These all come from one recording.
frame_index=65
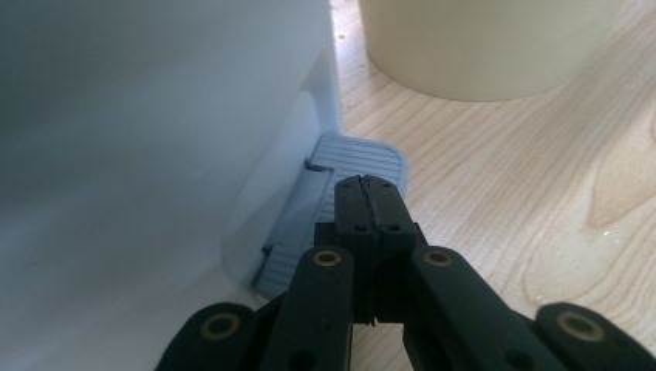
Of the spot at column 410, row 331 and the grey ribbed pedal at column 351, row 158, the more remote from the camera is the grey ribbed pedal at column 351, row 158.
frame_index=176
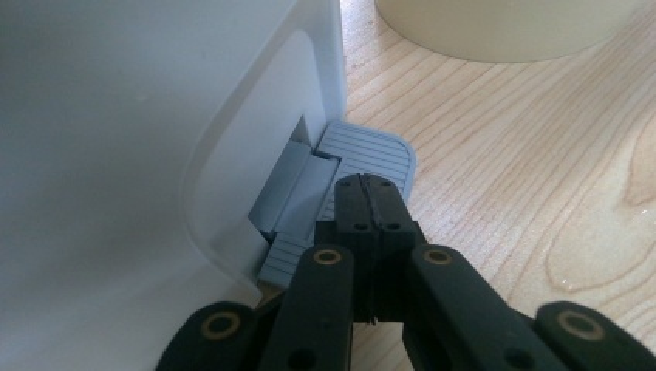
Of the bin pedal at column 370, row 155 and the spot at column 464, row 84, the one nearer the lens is the bin pedal at column 370, row 155.
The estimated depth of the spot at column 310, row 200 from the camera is 121 millimetres.
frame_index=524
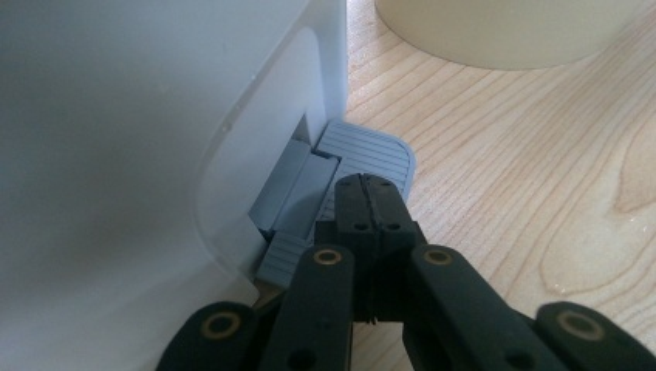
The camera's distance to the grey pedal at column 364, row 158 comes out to 127 millimetres.
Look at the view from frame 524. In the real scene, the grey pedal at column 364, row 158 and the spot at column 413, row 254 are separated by 61 millimetres, point to point.
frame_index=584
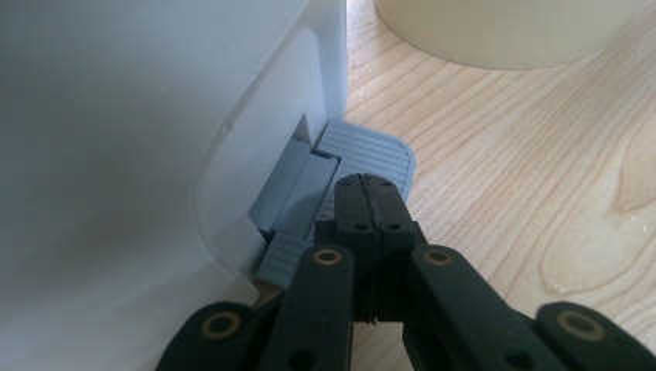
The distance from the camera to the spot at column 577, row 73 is 151 millimetres.
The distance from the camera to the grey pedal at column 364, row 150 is 129 millimetres.
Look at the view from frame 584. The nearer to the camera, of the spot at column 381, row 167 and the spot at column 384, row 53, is the spot at column 381, row 167.
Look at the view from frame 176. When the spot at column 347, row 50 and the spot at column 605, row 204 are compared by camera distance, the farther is the spot at column 347, row 50.
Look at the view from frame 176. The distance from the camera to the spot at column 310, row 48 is 100 millimetres.
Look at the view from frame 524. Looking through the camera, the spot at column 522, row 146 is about 135 millimetres away.
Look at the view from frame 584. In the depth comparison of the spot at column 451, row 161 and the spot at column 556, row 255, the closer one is the spot at column 556, row 255.
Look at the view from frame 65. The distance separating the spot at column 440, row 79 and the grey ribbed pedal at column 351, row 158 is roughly 80 millimetres.
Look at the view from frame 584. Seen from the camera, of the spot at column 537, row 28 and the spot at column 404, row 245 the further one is the spot at column 537, row 28.
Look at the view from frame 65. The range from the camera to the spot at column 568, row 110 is 163 millimetres.
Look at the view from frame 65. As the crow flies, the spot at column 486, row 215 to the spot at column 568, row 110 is 75 millimetres.
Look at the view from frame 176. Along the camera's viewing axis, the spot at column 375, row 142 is 130 millimetres out.
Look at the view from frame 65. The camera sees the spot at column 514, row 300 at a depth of 121 millimetres.
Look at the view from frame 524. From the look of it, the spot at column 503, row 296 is 110 millimetres from the camera.
